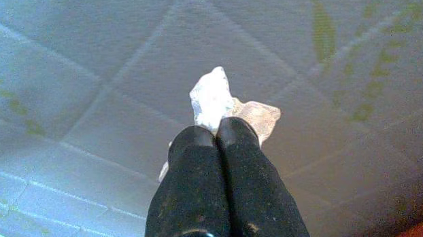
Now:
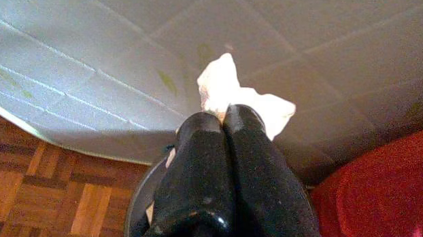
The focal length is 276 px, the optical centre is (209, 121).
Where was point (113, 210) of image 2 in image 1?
out of view
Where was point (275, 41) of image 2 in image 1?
hidden
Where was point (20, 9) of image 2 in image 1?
[50, 175]
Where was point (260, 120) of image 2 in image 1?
on the gripper
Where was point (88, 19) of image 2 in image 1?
[105, 176]
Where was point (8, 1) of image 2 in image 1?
[42, 171]
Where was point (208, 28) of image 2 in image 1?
hidden
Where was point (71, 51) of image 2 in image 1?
[89, 197]
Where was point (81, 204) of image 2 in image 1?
out of view
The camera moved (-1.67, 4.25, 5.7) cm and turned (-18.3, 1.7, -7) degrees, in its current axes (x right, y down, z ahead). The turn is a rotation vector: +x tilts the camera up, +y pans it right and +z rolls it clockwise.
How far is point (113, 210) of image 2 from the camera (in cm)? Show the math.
In image 1: out of view, so can't triangulate
Estimated depth ≈ 72.6 cm
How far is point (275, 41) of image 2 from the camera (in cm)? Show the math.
In image 1: hidden, so can't triangulate
Estimated depth ≈ 25.6 cm
